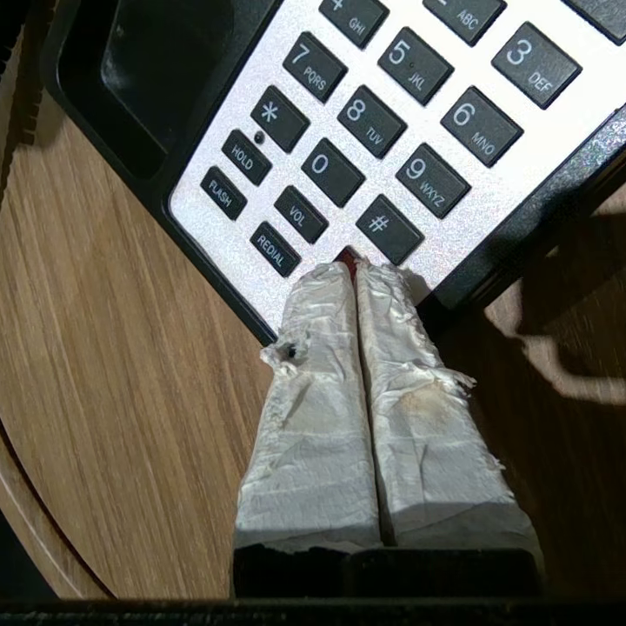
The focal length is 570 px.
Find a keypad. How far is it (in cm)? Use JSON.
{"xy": [368, 118], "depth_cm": 13.0}
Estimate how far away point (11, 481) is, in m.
0.25
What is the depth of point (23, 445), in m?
0.25
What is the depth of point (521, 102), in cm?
11.4
